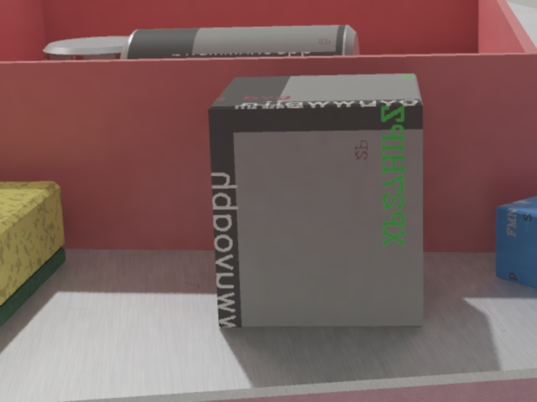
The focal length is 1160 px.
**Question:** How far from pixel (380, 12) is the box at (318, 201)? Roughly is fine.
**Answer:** 680 mm

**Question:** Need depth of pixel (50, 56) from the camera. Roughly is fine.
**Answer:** 842 mm

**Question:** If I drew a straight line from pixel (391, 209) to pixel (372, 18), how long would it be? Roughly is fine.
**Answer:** 680 mm

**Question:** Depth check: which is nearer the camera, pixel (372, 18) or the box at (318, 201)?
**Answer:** the box at (318, 201)

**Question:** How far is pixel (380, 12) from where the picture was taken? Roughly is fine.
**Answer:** 1011 mm

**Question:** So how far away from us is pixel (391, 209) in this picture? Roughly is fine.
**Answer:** 354 mm

